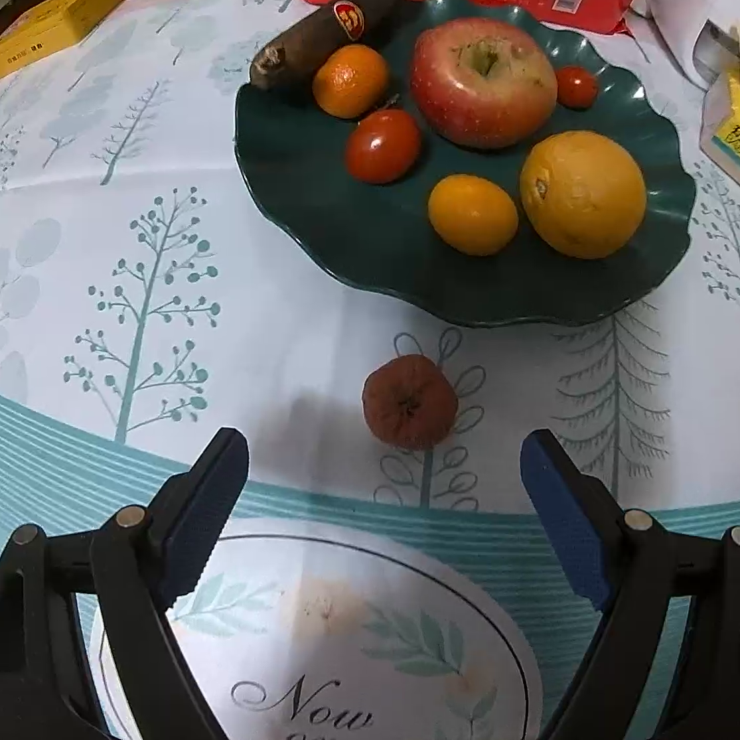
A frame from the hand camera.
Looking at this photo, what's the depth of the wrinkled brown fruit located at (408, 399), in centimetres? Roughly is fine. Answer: 13 cm.
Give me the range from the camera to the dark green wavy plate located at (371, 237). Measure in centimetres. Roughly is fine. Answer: 16 cm.
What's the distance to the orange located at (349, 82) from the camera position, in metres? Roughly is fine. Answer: 0.17 m.
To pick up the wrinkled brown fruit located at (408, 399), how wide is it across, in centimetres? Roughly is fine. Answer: 3 cm.
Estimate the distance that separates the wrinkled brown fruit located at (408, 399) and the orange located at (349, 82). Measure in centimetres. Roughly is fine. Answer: 14 cm.
